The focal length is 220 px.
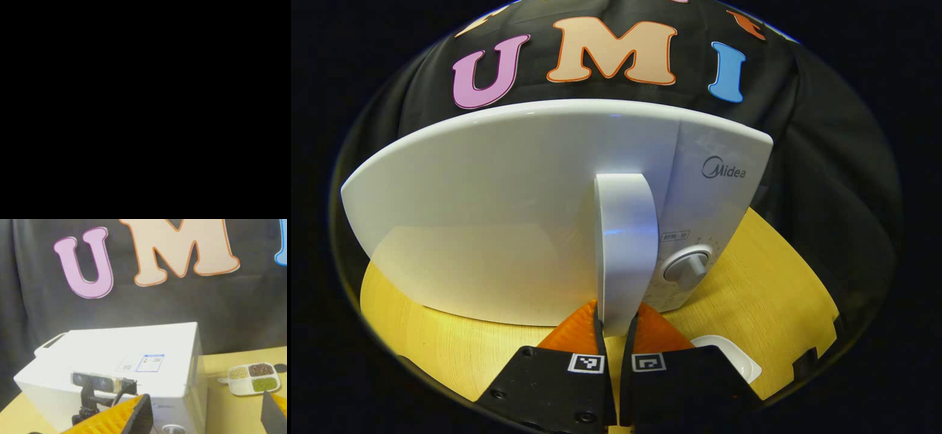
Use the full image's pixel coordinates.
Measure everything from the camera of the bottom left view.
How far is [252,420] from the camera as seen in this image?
1.486 ft

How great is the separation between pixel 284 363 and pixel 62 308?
0.922 m

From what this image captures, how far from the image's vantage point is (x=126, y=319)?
84.0 centimetres

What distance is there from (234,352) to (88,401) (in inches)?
24.01

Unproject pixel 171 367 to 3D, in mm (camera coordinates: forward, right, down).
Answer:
(389, 49, 85)

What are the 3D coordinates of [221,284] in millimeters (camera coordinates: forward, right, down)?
(649, 246, -153)

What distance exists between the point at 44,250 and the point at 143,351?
715mm

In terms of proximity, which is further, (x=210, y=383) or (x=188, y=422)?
(x=210, y=383)

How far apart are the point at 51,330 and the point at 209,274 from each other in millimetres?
811

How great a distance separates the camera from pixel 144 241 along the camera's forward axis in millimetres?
667

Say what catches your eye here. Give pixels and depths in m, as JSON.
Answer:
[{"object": "microwave", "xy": [136, 362], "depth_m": 0.434}]

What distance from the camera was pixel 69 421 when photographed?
468 mm

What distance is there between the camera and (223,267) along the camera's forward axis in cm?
62.1

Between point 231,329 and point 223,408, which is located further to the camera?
point 231,329

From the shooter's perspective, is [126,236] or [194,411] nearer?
[194,411]

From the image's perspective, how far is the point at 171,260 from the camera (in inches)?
26.29

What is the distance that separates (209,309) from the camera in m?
0.706

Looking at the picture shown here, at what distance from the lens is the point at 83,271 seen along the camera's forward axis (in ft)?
2.673
